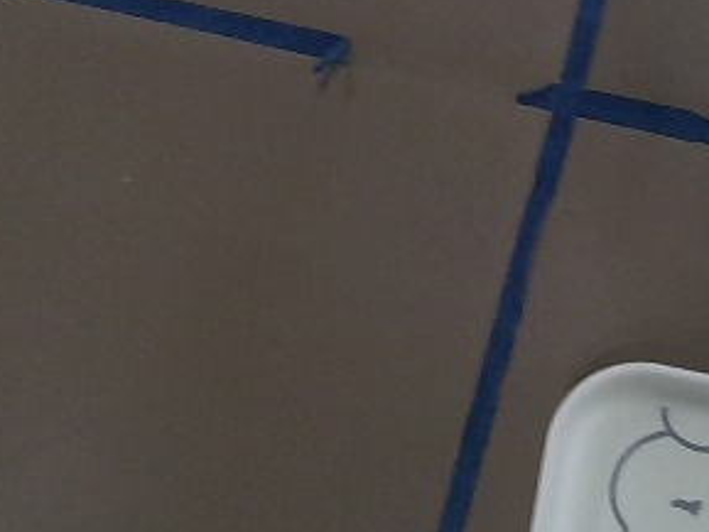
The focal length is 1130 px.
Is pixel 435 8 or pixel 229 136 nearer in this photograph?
pixel 435 8

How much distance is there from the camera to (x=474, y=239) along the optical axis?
1.329 ft

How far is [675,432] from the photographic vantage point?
1.196 feet

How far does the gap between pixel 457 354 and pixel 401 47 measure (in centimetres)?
11.6

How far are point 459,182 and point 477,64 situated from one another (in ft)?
0.141

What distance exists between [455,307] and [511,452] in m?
0.056

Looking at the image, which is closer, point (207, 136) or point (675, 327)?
point (675, 327)

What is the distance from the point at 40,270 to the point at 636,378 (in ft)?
0.845

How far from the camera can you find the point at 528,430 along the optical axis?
0.391 m

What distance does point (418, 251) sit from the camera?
415 mm

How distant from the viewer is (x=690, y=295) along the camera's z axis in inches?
14.50

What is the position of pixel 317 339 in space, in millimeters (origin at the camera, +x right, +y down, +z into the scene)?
(-13, 28, 431)

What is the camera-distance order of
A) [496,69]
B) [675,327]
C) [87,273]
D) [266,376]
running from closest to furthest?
[675,327], [496,69], [266,376], [87,273]

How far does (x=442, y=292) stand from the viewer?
0.409 m

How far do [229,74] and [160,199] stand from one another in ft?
0.188

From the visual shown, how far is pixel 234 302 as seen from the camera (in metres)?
0.449

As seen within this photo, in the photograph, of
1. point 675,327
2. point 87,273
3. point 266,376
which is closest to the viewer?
point 675,327

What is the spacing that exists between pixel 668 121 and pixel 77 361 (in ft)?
0.846

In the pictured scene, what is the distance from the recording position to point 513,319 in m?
0.396

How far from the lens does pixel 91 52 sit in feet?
1.601

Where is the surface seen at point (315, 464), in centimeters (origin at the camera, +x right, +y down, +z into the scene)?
(-1.4, 7.5, 42.8)

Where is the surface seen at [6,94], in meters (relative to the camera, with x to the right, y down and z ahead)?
(-0.147, -0.073, 0.507)
